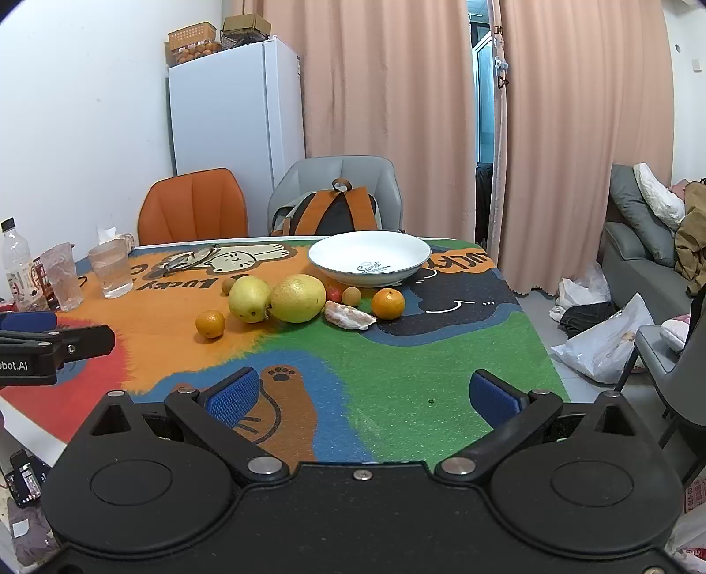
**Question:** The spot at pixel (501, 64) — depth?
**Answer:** Approx. 1.29 meters

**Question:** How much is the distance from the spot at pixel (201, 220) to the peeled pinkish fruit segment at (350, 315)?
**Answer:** Approx. 1.11 meters

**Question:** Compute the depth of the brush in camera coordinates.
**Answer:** I can't spot any brush.

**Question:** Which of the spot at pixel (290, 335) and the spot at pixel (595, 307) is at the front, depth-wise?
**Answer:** The spot at pixel (290, 335)

